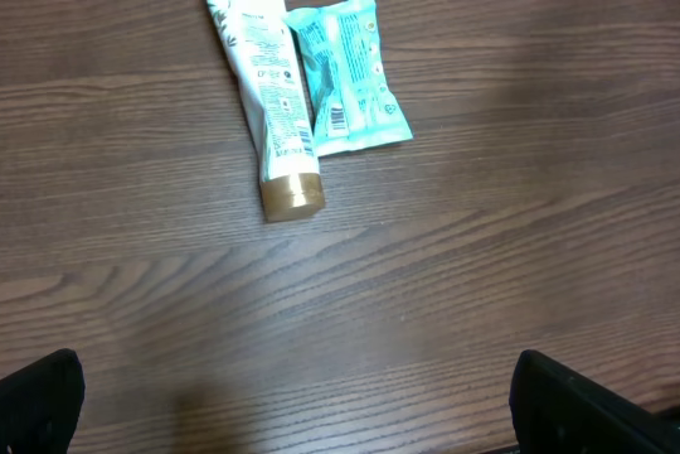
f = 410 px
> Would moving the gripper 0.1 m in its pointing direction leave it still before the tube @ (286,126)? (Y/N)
Y
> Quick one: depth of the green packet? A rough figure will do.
About 0.34 m
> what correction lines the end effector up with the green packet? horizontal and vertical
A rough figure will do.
Right 0.06 m; up 0.00 m
